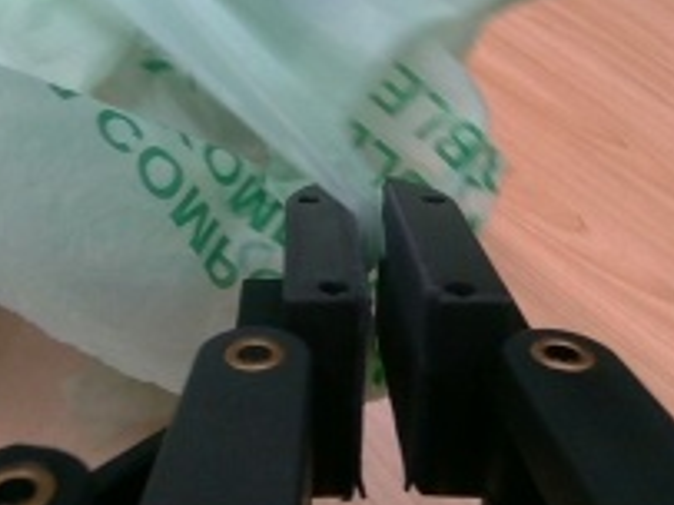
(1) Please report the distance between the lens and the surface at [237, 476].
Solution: 55 millimeters.
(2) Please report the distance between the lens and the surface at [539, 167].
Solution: 357 millimeters.
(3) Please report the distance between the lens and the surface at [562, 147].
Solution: 366 millimeters.
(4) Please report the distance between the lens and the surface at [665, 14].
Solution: 447 millimeters.
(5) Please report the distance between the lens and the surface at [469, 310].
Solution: 76 millimeters.
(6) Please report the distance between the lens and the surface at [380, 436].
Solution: 267 millimeters.
